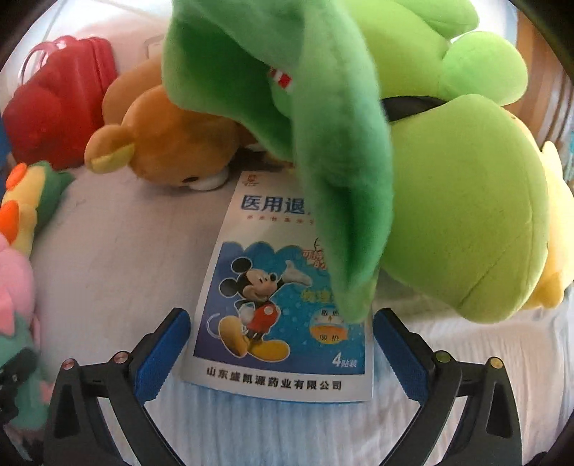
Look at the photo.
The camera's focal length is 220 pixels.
1. Depth reading at pixel (126, 292)? In cm, please. No need to be exact.
14 centimetres
2. Am I right that pixel (116, 274) is closer to the camera than pixel (98, 233), or not? (Y/N)
Y
3. What is the Euclidean distance between pixel (450, 369) and pixel (126, 292)? In cm, please. No need to be exact.
21 centimetres
4. Find out if pixel (146, 220) is farther than 14 centimetres from the camera
(Y/N)
Y
5. How far away from the viewer does pixel (245, 258) sit? In cm, please. No need to be exact.
13 centimetres
6. Pixel (287, 432) from pixel (146, 220), distance? In cm, please. No need to be exact.
21 centimetres
7. What's the distance from my viewpoint to pixel (450, 369)? In cm, please. No need to be exact.
5 centimetres
